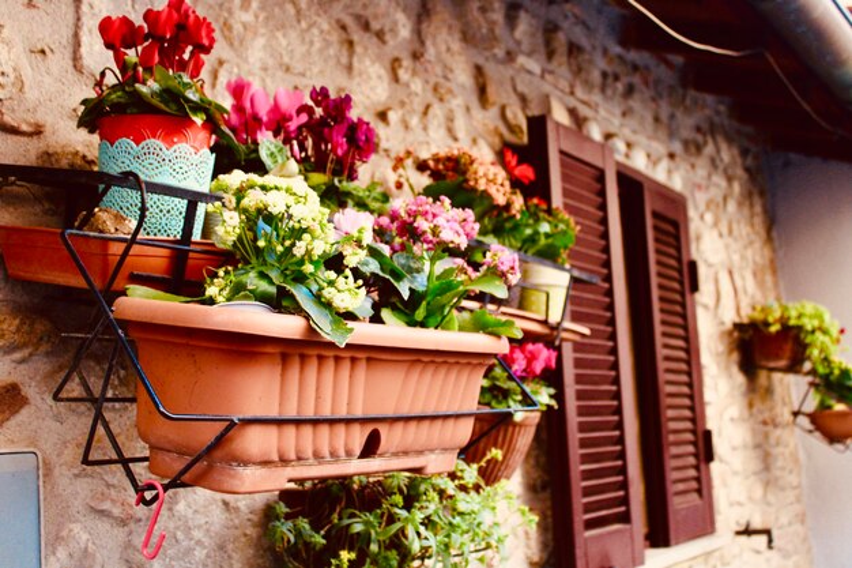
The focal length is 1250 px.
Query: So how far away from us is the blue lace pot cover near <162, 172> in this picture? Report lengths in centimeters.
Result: Looks like 153.2 centimeters.
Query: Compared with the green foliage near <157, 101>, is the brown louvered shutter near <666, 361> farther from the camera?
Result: Yep.
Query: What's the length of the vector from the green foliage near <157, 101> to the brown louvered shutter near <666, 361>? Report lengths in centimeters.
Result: Somewhere around 203.1 centimeters.
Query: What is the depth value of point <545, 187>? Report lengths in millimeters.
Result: I'd estimate 2550 millimeters.
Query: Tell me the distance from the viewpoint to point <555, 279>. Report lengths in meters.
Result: It's 2.138 meters away.
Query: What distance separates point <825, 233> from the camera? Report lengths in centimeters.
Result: Depth: 432.3 centimeters.
